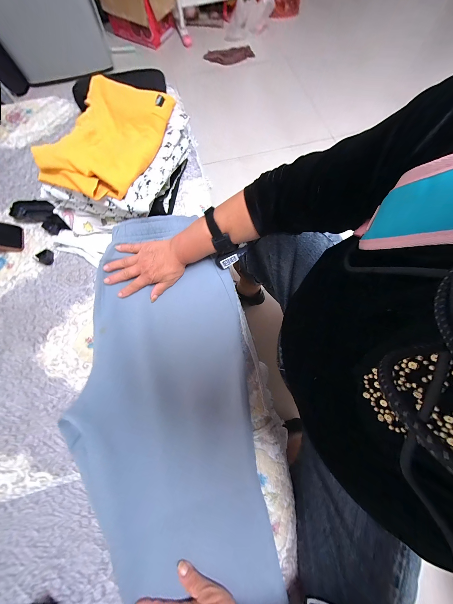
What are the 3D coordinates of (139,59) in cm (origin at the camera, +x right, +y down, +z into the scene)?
(-52.6, -147.1, 118.6)

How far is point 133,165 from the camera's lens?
1.300ft

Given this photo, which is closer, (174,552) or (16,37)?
(174,552)

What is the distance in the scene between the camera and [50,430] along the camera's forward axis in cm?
37.1

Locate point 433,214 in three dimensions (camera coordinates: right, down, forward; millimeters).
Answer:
(150, -63, 142)

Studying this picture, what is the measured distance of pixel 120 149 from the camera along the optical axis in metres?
0.406

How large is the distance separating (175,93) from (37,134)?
0.432m

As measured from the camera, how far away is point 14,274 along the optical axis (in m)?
0.459

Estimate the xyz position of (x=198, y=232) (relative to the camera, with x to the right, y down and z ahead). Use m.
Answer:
(-0.051, -0.129, 0.360)

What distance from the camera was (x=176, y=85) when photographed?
1334 millimetres

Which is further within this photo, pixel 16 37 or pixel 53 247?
pixel 16 37

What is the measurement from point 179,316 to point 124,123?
0.429 m

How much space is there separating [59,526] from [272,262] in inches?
24.50

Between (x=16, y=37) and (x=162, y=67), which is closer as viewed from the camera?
(x=16, y=37)

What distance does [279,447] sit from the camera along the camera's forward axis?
1.288 ft

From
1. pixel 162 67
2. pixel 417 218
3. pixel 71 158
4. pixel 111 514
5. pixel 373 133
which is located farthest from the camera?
pixel 162 67

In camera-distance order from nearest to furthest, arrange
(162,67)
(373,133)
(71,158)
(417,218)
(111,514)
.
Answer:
(417,218), (373,133), (111,514), (71,158), (162,67)

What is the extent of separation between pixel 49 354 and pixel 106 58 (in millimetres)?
1686

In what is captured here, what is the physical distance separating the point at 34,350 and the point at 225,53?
1810 mm

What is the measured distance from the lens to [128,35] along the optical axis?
44.78 inches

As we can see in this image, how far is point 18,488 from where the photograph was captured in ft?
1.106

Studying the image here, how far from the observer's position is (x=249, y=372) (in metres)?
0.418

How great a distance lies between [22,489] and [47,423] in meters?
0.097
